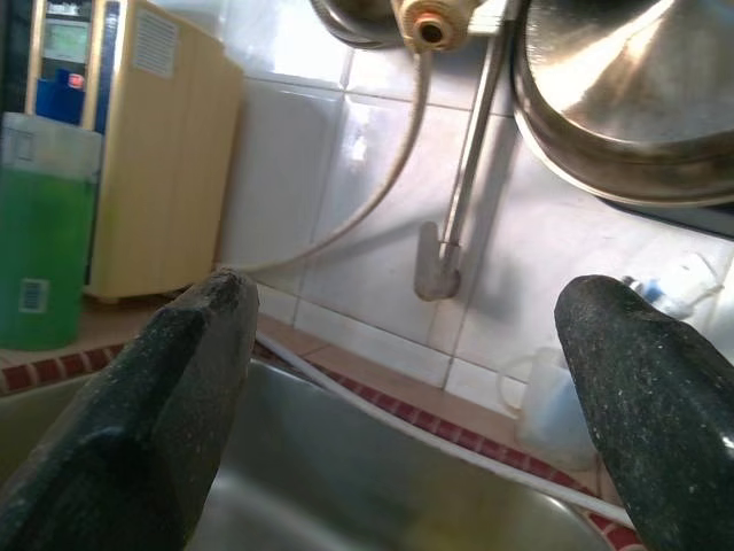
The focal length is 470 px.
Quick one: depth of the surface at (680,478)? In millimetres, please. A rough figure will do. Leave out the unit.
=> 63
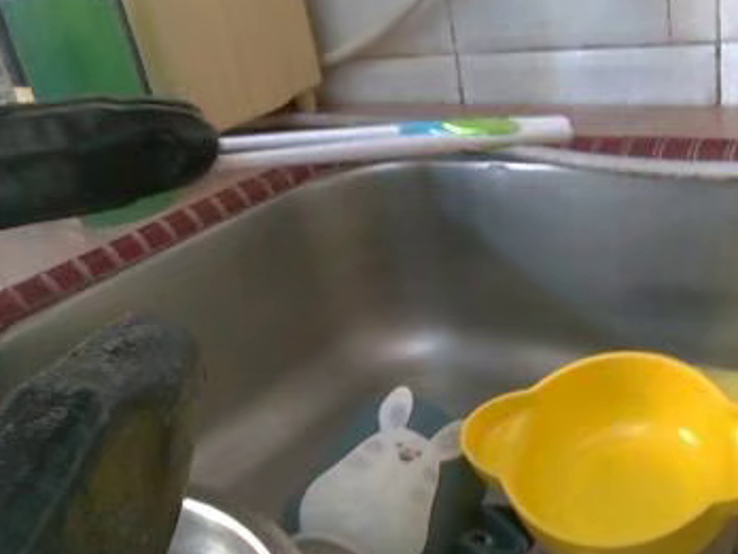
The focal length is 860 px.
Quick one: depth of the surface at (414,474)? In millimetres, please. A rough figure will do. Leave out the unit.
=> 390
